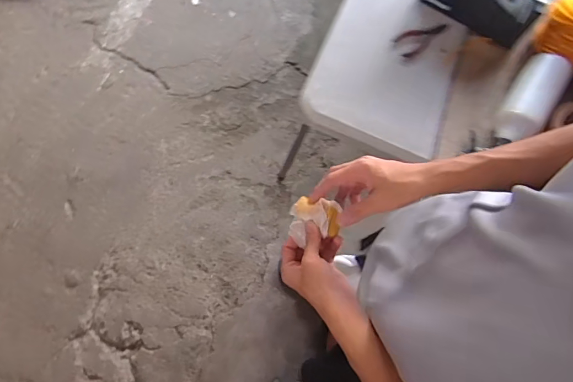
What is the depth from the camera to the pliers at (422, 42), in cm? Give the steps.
Opposite edges: (400, 56), (447, 24)
Real size across the line of sight ~ 10.9 cm
Size in the image = sqrt((447 - 400)**2 + (56 - 24)**2) = 57 px
Focal length ~ 400 px
Depth = focal length * real size / size in the image = 400 * 10.9 / 57 = 76.5 cm
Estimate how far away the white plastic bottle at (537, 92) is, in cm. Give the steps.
Opposite edges: (555, 55), (505, 142)
Real size across the line of sight ~ 17.4 cm
Size in the image = sqrt((555 - 505)**2 + (142 - 55)**2) = 100 px
Depth = focal length * real size / size in the image = 400 * 17.4 / 100 = 69.6 cm
